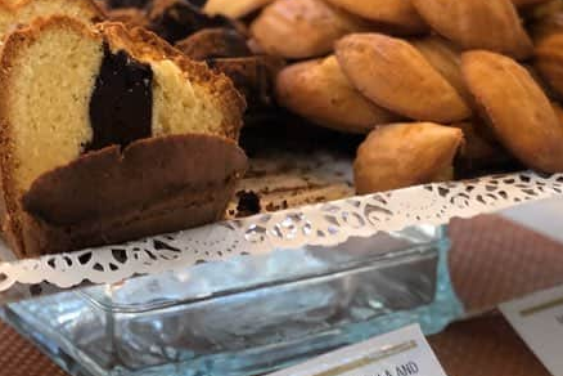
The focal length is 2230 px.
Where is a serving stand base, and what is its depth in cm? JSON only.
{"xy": [239, 314], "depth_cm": 103.1}
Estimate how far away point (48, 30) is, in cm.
94.7
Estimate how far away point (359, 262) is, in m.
1.069
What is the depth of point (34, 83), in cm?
94.2
